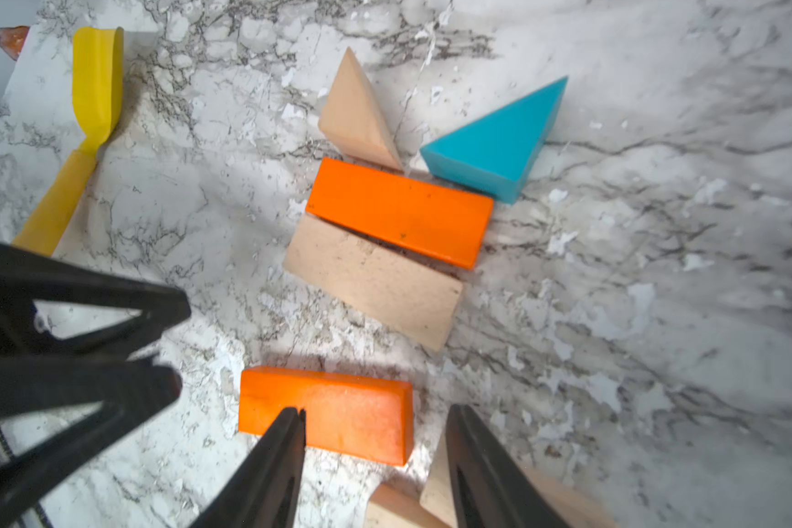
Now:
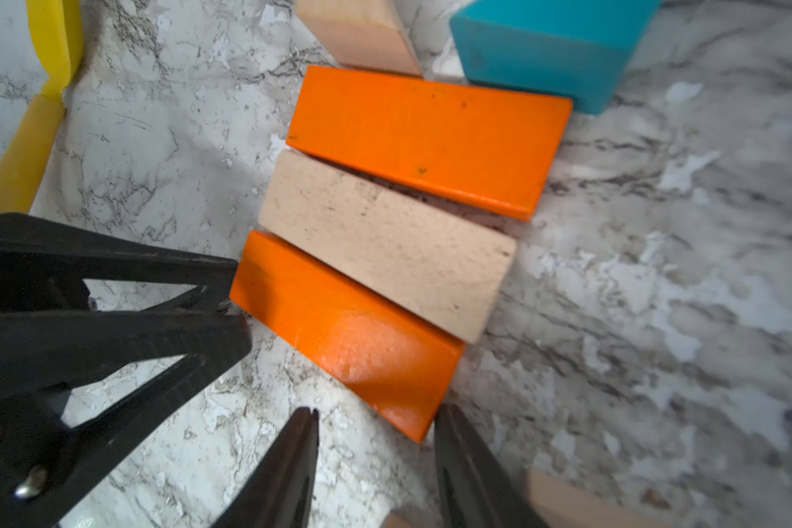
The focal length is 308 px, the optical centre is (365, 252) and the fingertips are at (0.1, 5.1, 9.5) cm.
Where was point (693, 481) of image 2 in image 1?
[573, 436]
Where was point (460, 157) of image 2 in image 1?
[427, 228]
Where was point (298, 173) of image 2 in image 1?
[314, 232]
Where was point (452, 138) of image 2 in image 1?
[422, 216]
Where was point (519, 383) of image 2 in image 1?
[469, 380]
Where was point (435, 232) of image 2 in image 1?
[412, 277]
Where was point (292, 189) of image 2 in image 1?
[309, 243]
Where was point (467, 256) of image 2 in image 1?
[432, 293]
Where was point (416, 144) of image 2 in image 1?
[398, 217]
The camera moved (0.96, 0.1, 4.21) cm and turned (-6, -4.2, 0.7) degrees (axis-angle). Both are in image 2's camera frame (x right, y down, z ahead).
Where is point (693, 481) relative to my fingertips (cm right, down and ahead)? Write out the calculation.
Same point in image 1: (573, 436)
Lens distortion: small
Without the rotation = (573, 436) rotated by (6, 4.2, -0.7) degrees = (597, 400)
Parallax in x = 597 - 693 = -96 px
Pixels from centre = 597 - 365 = 232 px
Depth = (focal length · move right - pixels from centre · move ahead) / parallax = (308 · 0.96 - 232 · 4.21) / (-96) = (295.68 - 976.72) / (-96) = -681.04 / (-96) = 7.1 cm
Right of the camera ≈ 7.6 cm
Down from the camera ≈ 4.9 cm
Offset = (right, down, depth) - fingertips = (7.6, 4.9, 7.1) - (0.1, 5.1, 9.5) = (7.5, -0.2, -2.4) cm
Between the fingers? no
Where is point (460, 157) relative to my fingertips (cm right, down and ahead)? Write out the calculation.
Same point in image 1: (427, 228)
Lens distortion: small
Without the rotation = (427, 228) rotated by (6, 4.2, -0.7) degrees = (451, 193)
Parallax in y = 193 - 157 = 36 px
Pixels from centre = 193 - 252 = -59 px
Depth = (focal length · move down - pixels from centre · move ahead) / parallax = (308 · 0.1 - (-59) · 4.21) / 36 = (30.8 - (-248.39)) / 36 = 279.19 / 36 = 7.8 cm
Right of the camera ≈ 2.4 cm
Down from the camera ≈ -2.2 cm
Offset = (right, down, depth) - fingertips = (2.4, -2.2, 7.8) - (0.1, 5.1, 9.5) = (2.3, -7.3, -1.7) cm
Between the fingers? no
